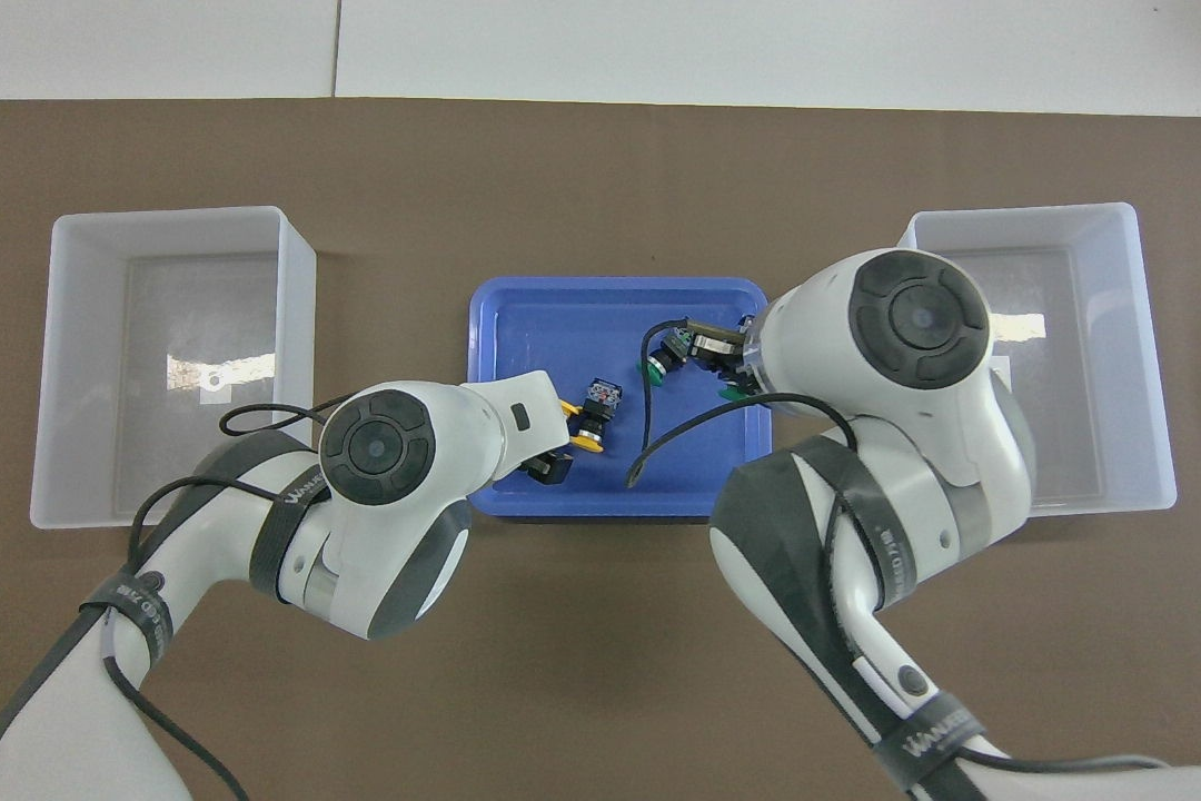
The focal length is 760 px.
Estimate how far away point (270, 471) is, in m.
0.509
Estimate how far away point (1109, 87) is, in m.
0.941
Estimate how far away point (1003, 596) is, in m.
0.853
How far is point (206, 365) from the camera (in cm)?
87.8
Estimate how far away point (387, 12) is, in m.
0.949
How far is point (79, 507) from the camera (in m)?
0.816
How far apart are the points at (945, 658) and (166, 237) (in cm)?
100.7
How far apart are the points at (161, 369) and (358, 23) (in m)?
0.480
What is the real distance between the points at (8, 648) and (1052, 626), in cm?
114.7
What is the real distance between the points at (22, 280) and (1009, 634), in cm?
120.6
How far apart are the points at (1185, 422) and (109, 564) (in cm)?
123.1
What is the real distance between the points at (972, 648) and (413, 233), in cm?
79.7
